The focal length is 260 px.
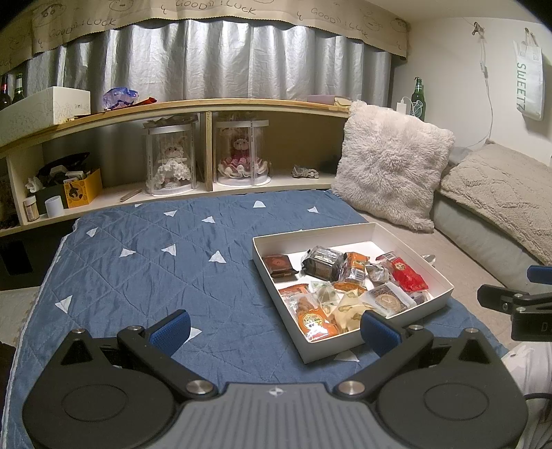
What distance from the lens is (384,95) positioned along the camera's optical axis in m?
1.077

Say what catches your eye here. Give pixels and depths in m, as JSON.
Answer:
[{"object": "orange packet", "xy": [316, 319], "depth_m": 0.364}, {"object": "low shelf", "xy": [173, 107], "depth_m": 0.595}, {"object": "red packet", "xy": [407, 275], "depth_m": 0.463}, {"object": "dark brown packet", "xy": [278, 264], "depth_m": 0.503}, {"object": "shallow white box", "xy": [445, 292], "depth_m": 0.388}]

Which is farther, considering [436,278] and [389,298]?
[436,278]

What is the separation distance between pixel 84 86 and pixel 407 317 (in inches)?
50.15

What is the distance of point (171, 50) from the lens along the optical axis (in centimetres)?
72.2

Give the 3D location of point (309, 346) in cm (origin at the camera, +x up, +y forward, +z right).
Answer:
(-11.9, 30.9, 4.5)

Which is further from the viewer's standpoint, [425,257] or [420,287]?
[425,257]

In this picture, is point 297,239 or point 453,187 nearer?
point 297,239

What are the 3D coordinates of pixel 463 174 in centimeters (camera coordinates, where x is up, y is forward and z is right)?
(24.9, 62.7, 59.6)

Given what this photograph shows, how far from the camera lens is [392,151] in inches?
26.50

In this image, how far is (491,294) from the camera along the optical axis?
0.152 metres

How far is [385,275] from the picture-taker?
0.469 meters

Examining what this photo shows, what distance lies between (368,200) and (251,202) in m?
0.359

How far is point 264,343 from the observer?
1.171ft

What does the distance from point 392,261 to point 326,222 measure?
22.4cm

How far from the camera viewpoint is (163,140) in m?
0.683

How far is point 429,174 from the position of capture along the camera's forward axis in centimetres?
66.7

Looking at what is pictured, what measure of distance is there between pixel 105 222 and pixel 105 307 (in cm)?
31.7
